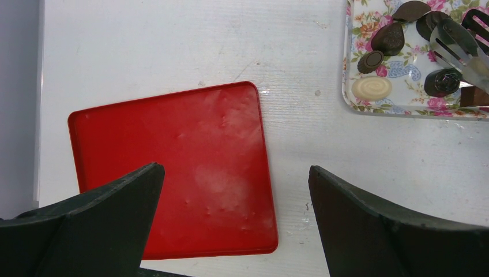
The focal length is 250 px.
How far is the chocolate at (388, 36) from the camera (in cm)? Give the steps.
Physical span ≈ 3.0 cm
Edges: (388, 25), (388, 55)
Span in the image = 55 - 25 = 30 px
Distance = focal length × physical span / span in the image = 250 × 3.0 / 30 = 25.0 cm
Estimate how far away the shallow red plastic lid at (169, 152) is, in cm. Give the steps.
Physical span ≈ 20.5 cm
Edges: (161, 95), (184, 256)
Span in the image = √((184 - 161)² + (256 - 95)²) = 163 px
Distance = focal length × physical span / span in the image = 250 × 20.5 / 163 = 31.4 cm
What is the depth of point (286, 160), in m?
0.29
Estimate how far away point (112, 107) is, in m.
0.32
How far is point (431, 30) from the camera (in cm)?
24.8
